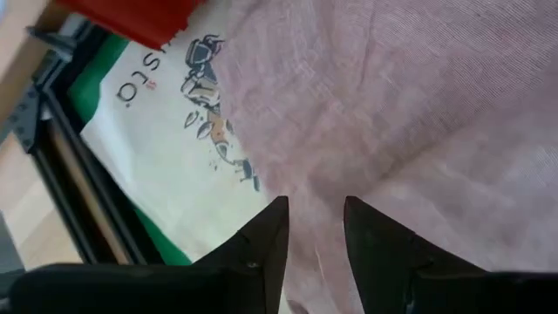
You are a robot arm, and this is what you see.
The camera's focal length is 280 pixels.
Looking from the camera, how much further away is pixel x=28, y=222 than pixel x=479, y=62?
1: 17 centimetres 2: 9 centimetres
1
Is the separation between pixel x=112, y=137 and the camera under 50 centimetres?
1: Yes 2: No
1
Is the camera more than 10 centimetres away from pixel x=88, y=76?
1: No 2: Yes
2
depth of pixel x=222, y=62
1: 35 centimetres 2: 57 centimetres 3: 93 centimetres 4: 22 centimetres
4
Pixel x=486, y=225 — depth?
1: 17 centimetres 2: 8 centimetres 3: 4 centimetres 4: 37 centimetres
1
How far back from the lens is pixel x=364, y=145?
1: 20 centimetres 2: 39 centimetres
1
